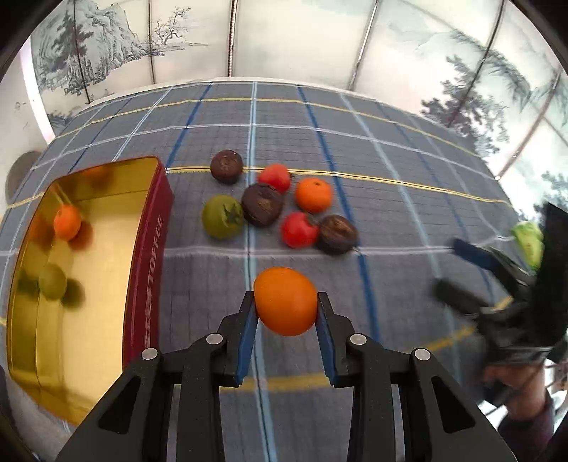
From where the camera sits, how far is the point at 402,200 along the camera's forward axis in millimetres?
257

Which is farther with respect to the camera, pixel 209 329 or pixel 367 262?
pixel 367 262

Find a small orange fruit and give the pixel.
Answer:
[66,222]

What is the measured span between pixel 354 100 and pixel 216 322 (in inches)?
21.19

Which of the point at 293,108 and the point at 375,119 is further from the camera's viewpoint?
the point at 375,119

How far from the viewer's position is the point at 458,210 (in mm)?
277

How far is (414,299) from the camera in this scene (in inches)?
7.24

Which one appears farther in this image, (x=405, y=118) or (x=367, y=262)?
(x=405, y=118)

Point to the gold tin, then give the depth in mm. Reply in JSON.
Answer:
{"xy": [107, 284], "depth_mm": 147}

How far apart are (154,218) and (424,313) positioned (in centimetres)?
26.2

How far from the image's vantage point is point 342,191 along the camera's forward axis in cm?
24.4

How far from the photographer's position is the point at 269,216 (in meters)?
0.190

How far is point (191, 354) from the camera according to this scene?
2.47 inches

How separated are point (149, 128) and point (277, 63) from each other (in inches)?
25.14

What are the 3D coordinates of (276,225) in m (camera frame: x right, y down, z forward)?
(-0.009, -0.014, 0.205)

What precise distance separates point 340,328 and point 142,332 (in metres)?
0.123

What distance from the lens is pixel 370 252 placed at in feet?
0.673

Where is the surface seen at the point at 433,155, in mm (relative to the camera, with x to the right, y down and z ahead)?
(315, -180, 361)

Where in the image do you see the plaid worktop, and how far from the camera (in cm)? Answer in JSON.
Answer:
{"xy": [408, 178], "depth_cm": 28.9}

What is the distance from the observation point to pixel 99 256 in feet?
0.518
